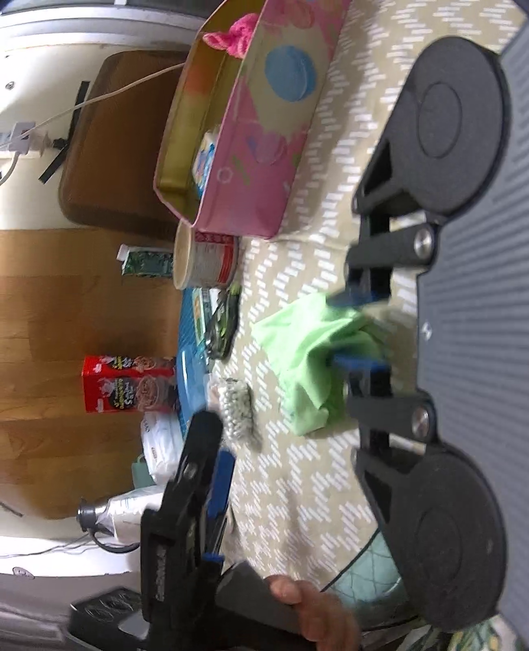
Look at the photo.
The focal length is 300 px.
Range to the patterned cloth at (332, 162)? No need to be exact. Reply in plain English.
The patterned cloth at (332, 162) appears at a camera distance of 18 cm.
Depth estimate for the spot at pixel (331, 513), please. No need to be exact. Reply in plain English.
The spot at pixel (331, 513) lies at roughly 18 cm from the camera.
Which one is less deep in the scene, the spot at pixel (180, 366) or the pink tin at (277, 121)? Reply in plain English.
Comparing how far the spot at pixel (180, 366) and the pink tin at (277, 121) are from the camera, the nearer is the pink tin at (277, 121).
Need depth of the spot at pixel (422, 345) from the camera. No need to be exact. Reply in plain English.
The spot at pixel (422, 345) appears at a camera distance of 6 cm.
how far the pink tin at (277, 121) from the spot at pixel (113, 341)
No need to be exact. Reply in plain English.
The distance from the pink tin at (277, 121) to the spot at pixel (113, 341) is 51 cm.
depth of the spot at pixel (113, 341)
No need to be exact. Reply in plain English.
From the viewpoint of this photo, the spot at pixel (113, 341) is 55 cm away.
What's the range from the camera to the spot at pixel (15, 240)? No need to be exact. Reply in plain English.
The spot at pixel (15, 240) is at a depth of 39 cm.
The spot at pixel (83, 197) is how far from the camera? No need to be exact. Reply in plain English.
In camera coordinates, the spot at pixel (83, 197) has a depth of 43 cm.
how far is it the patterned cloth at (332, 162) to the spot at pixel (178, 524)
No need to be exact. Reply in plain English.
The vector from the patterned cloth at (332, 162) to the spot at pixel (178, 524) has a length of 22 cm.
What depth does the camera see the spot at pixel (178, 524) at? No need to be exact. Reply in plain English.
The camera is separated from the spot at pixel (178, 524) by 9 cm.
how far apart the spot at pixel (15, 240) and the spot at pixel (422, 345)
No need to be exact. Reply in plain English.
A string stretched from the spot at pixel (15, 240) to the spot at pixel (422, 345) would measure 61 cm.
